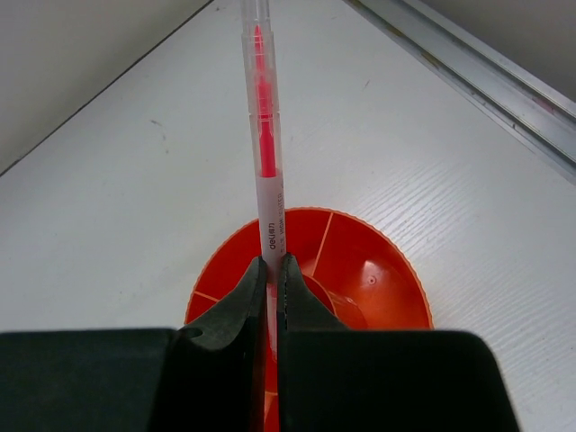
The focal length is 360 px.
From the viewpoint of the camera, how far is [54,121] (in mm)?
513

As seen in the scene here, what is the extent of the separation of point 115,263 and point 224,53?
11.03 inches

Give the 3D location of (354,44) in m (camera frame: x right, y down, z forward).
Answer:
(0.068, -0.184, 0.374)

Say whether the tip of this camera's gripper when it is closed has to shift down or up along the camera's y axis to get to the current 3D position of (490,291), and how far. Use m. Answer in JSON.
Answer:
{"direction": "down", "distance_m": 0.034}

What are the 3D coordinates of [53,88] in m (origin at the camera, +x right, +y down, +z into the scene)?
(-0.323, -0.177, 0.480)

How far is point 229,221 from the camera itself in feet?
1.156

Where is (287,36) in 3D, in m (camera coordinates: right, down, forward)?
(-0.003, -0.212, 0.412)

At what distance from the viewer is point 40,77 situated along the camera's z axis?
1.515 ft

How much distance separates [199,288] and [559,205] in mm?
265

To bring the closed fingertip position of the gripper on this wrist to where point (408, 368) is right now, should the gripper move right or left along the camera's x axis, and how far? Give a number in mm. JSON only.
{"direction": "right", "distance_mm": 16}

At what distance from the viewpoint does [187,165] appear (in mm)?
396

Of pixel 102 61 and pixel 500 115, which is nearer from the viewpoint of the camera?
pixel 500 115

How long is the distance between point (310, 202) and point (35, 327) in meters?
0.340

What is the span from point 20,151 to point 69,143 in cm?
10.2

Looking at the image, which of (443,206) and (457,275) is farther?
(443,206)

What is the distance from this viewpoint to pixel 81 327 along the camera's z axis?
1.219ft

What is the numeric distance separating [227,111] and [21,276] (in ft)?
1.058

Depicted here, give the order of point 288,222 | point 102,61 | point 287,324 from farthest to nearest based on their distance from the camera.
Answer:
point 102,61 → point 288,222 → point 287,324

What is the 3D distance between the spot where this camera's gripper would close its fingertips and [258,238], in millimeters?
93

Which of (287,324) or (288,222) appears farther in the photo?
(288,222)

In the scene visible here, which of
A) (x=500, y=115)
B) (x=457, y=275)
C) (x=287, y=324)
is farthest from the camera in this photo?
(x=500, y=115)

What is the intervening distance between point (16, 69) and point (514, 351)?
60.4cm

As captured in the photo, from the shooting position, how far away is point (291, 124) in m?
0.367

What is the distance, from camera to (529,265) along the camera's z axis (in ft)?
0.832

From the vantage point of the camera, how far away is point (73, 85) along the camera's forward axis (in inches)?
19.29

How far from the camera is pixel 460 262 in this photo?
0.270m

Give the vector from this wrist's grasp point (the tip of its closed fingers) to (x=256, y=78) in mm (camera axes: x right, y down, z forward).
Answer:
(-5, -63, -38)
